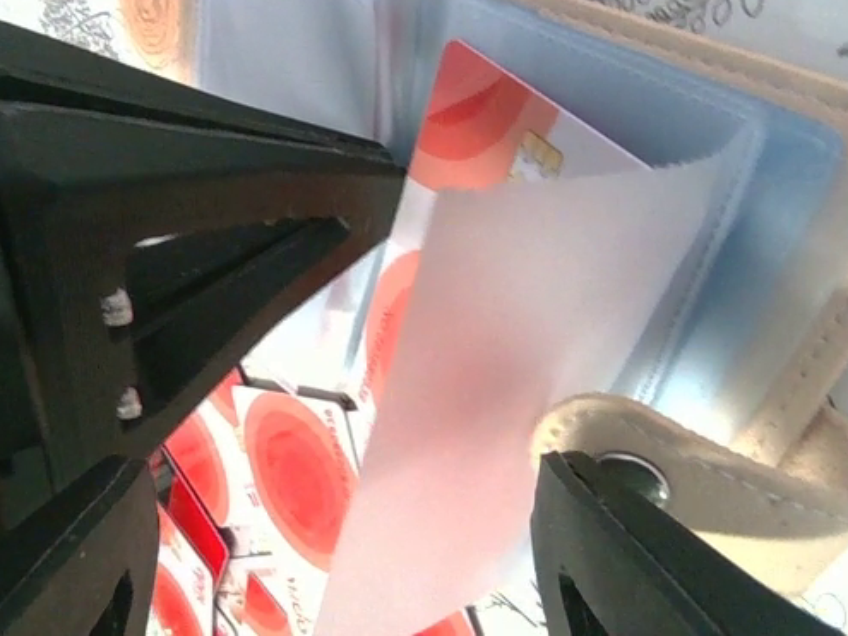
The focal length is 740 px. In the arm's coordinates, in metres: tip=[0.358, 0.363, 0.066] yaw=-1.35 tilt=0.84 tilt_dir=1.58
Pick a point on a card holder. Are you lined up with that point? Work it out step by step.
Card holder: pixel (812, 172)
Spot straight below the gripper: (435, 447)
Error right in the image ≈ 0.030 m
Error up in the image ≈ 0.038 m
Image right, in the arm's axes = (cos(yaw), sin(yaw)) = (cos(-1.35), sin(-1.35)) = (0.219, -0.976)
Image up, in the arm's axes = (-sin(yaw), cos(yaw)) = (0.976, 0.219)
Move = error right × image right + error up × image up = 0.030 × (0.219, -0.976) + 0.038 × (0.976, 0.219) = (0.044, -0.021) m
Target = tip + move = (0.358, 0.363) + (0.044, -0.021) = (0.402, 0.342) m
Distance to move = √(0.044² + (-0.021)²) = 0.049 m
Lined up (within 0.02 m)? 0.049 ≥ 0.02, so no
